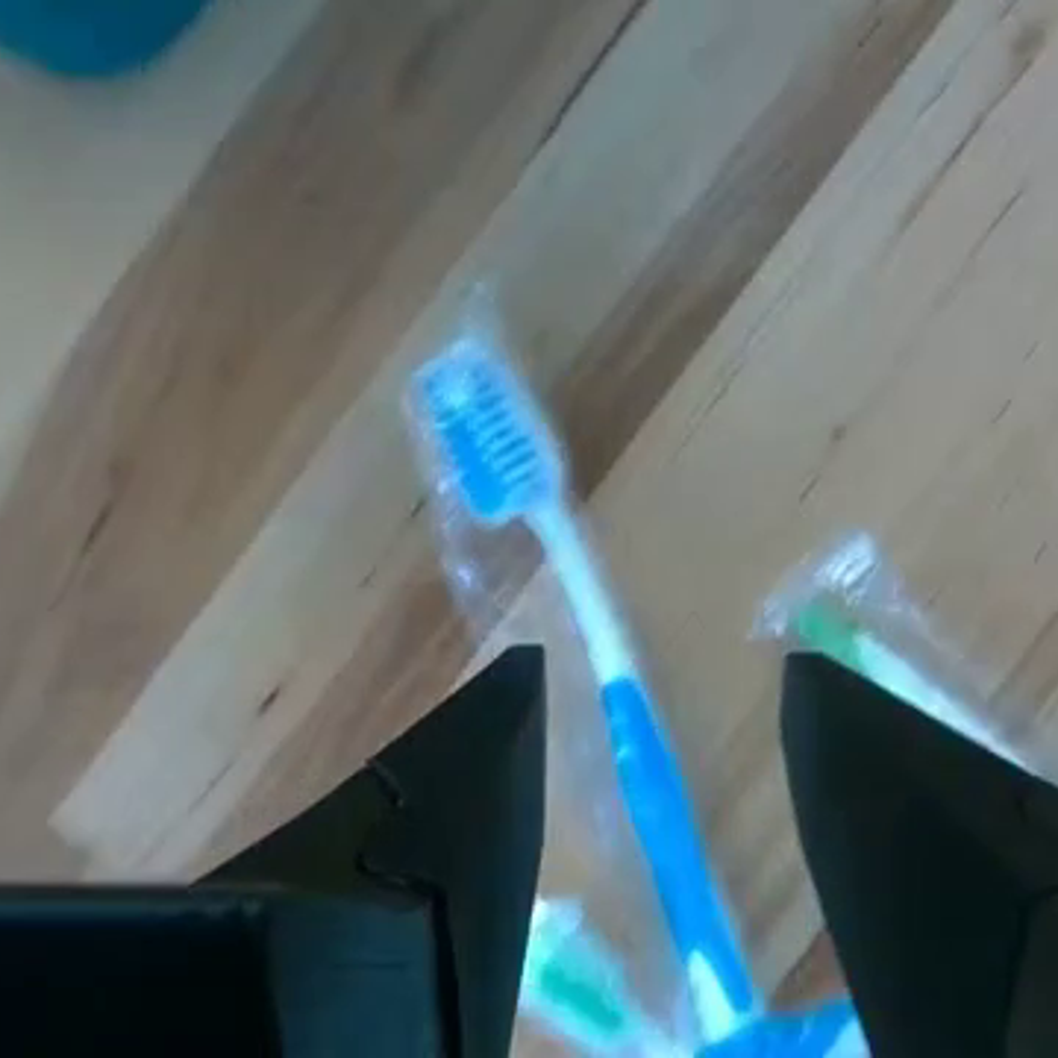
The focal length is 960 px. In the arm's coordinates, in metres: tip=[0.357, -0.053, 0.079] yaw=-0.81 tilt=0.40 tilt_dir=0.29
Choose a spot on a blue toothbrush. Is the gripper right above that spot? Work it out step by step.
Blue toothbrush: at (565, 574)
Spot straight below the gripper: (559, 642)
Error right in the image ≈ 0.001 m
Error up in the image ≈ 0.013 m
Image right, in the arm's axes = (cos(yaw), sin(yaw)) = (cos(-0.81), sin(-0.81)) = (0.689, -0.724)
Image up, in the arm's axes = (-sin(yaw), cos(yaw)) = (0.724, 0.689)
Move = error right × image right + error up × image up = 0.001 × (0.689, -0.724) + 0.013 × (0.724, 0.689) = (0.010, 0.008) m
Target = tip + move = (0.357, -0.053) + (0.010, 0.008) = (0.367, -0.045) m
Distance to move = √(0.010² + 0.008²) = 0.013 m
Lined up (within 0.02 m)? 0.013 < 0.02, so yes
